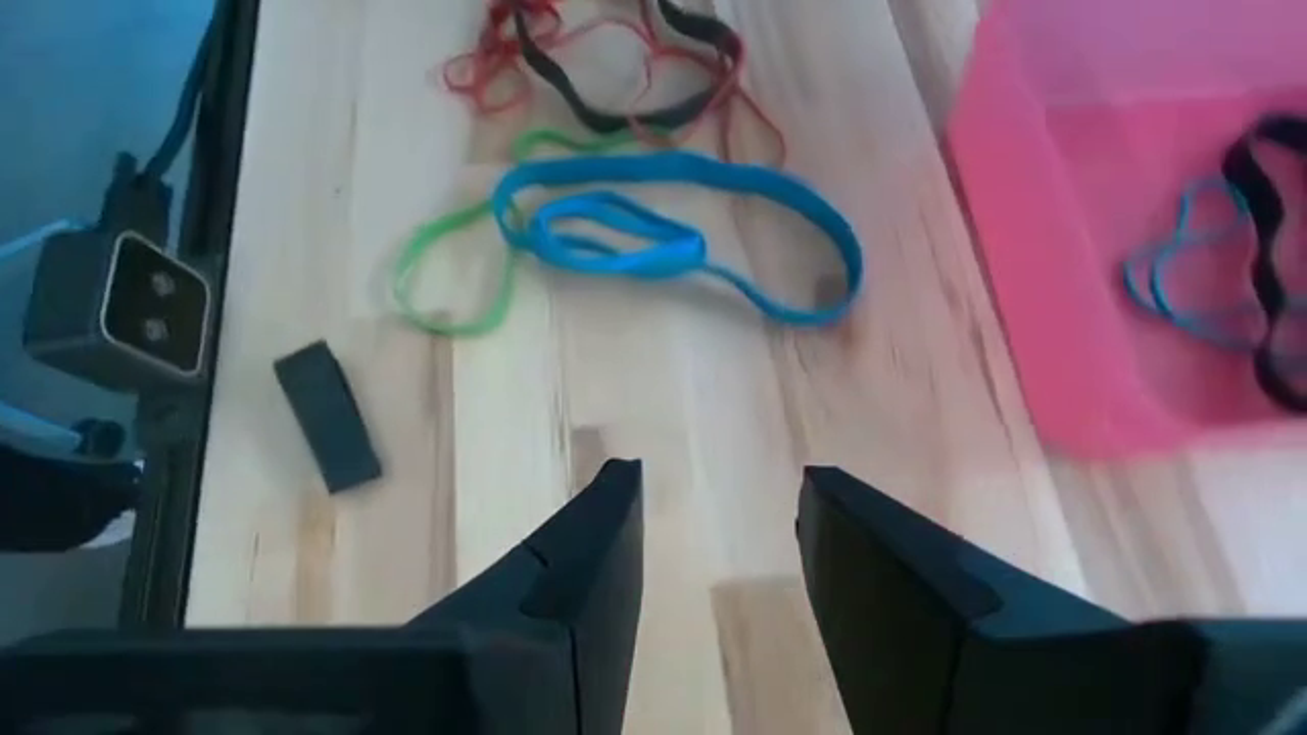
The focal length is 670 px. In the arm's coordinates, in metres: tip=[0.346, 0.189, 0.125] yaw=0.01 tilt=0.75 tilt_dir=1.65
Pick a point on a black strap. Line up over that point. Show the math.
Black strap: pixel (691, 109)
Going straight down, the gripper lands at: (718, 566)
Gap right in the picture ~ -0.006 m
Gap up in the picture ~ 0.199 m
Picture right, in the arm's axes = (cos(yaw), sin(yaw)) = (cos(0.01), sin(0.01)) = (1.000, 0.010)
Picture up, in the arm's axes = (-sin(yaw), cos(yaw)) = (-0.010, 1.000)
Move = gap right * picture right + gap up * picture up = -0.006 * (1.000, 0.010) + 0.199 * (-0.010, 1.000) = (-0.008, 0.199) m
Goal = tip + move = (0.346, 0.189) + (-0.008, 0.199) = (0.338, 0.388) m
Distance to move = sqrt((-0.008)**2 + 0.199**2) = 0.199 m
Lined up already (within 0.02 m)? 0.199 >= 0.02, so no
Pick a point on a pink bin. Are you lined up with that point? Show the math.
Pink bin: pixel (1118, 84)
Going straight down, the gripper lands at: (718, 566)
Gap right in the picture ~ 0.194 m
Gap up in the picture ~ 0.215 m
Picture right, in the arm's axes = (cos(yaw), sin(yaw)) = (cos(0.01), sin(0.01)) = (1.000, 0.010)
Picture up, in the arm's axes = (-sin(yaw), cos(yaw)) = (-0.010, 1.000)
Move = gap right * picture right + gap up * picture up = 0.194 * (1.000, 0.010) + 0.215 * (-0.010, 1.000) = (0.192, 0.217) m
Goal = tip + move = (0.346, 0.189) + (0.192, 0.217) = (0.538, 0.406) m
Distance to move = sqrt(0.192**2 + 0.217**2) = 0.290 m
Lined up (within 0.02 m)? 0.290 >= 0.02, so no
